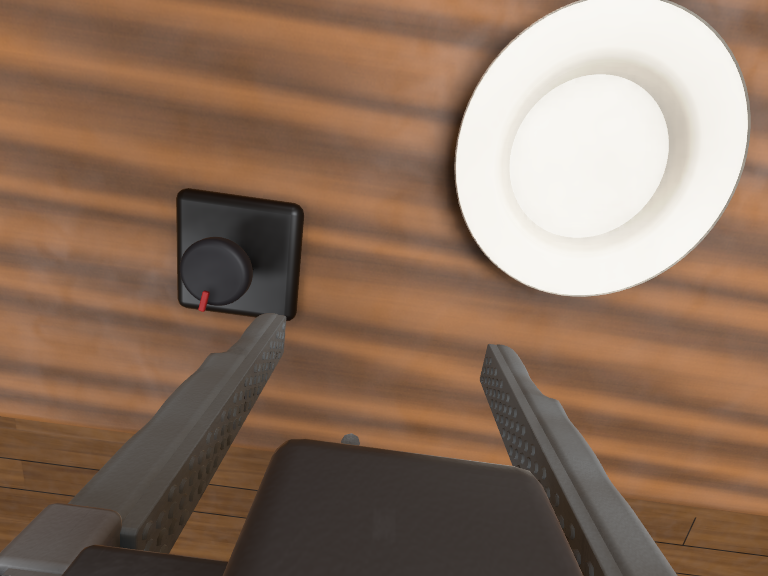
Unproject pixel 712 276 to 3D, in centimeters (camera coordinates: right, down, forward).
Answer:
(23.8, -0.8, 29.9)

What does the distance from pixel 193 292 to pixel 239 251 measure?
4.0 centimetres

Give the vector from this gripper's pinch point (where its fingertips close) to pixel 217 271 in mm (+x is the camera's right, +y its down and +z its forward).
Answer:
(-104, -35, 90)

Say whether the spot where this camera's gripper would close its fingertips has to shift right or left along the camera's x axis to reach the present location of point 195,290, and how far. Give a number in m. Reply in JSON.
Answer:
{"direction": "left", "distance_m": 0.120}

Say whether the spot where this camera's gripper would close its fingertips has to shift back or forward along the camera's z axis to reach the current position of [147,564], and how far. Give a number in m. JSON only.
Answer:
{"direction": "back", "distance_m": 0.114}

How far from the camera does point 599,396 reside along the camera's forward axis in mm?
331

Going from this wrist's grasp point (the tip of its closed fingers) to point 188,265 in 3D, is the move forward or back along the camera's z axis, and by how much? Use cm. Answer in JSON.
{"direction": "forward", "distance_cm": 9.0}

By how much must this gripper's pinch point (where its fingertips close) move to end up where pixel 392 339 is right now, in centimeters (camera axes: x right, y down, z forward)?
(0.6, 1.6, 15.3)

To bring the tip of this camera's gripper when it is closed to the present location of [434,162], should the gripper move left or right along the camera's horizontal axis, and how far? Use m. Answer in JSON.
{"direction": "right", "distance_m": 0.034}

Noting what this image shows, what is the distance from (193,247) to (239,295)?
0.131ft

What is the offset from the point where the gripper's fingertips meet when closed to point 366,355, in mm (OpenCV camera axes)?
(-14, 29, 158)

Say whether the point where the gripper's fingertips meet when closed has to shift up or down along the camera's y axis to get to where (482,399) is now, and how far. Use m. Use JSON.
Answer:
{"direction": "down", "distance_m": 0.066}

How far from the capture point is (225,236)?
0.290m

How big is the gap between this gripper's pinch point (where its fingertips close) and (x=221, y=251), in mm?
140

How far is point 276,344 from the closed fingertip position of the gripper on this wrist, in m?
0.043

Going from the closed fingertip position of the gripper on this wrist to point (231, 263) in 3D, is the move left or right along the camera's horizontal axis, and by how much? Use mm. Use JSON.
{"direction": "left", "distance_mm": 95}

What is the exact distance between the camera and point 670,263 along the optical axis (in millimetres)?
277

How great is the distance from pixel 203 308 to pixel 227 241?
0.045 meters

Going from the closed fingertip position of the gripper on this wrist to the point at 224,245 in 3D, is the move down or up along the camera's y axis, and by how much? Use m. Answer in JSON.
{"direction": "up", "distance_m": 0.050}

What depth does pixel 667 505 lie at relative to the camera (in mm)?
1434
